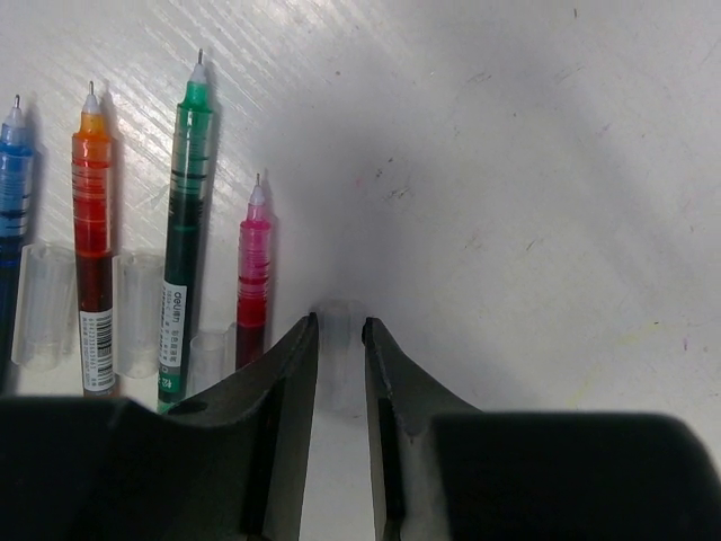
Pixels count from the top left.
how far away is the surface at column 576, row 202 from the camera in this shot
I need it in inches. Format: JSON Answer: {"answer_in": 5.6}
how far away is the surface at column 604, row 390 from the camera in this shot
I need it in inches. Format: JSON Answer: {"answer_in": 7.0}
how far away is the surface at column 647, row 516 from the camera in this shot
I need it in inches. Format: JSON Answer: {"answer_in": 1.2}
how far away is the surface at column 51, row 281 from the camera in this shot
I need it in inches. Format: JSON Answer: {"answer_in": 5.2}
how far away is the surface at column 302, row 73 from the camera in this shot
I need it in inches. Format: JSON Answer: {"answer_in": 4.7}
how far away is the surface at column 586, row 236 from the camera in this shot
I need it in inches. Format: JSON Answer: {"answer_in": 5.8}
